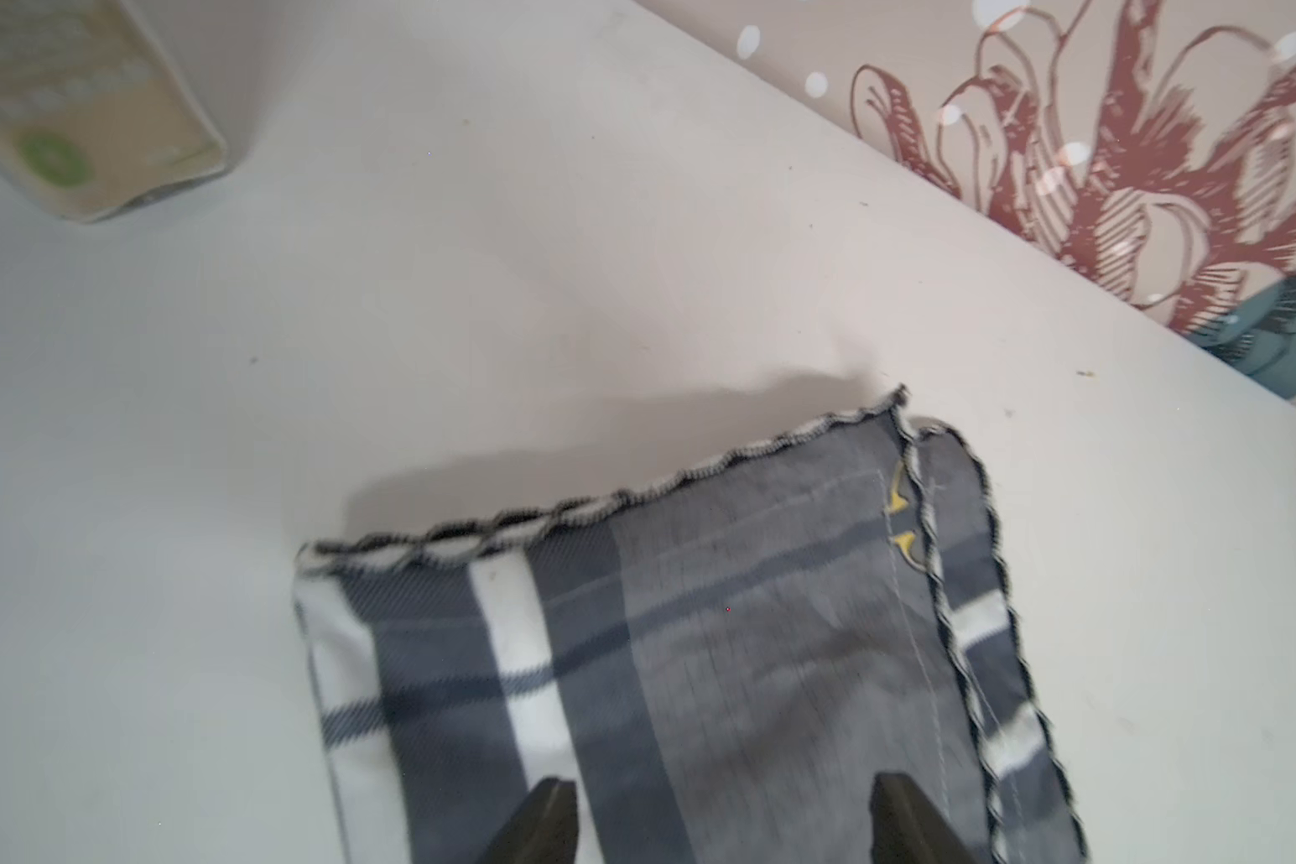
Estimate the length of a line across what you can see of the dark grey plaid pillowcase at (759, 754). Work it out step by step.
Actual span ~ 22.2 cm
Opposite edges: (348, 862), (1027, 684)
Span in pixels = sqrt((1027 - 348)**2 + (862 - 684)**2) = 702 px
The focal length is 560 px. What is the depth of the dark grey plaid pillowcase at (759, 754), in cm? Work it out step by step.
Depth = focal length * actual span / span in pixels = 560 * 22.2 / 702 = 17.7 cm
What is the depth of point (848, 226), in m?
0.23
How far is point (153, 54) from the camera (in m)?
0.12
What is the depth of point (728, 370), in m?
0.20
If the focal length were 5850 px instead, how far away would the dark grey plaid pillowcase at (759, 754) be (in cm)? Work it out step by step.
Depth = focal length * actual span / span in pixels = 5850 * 22.2 / 702 = 185.0 cm
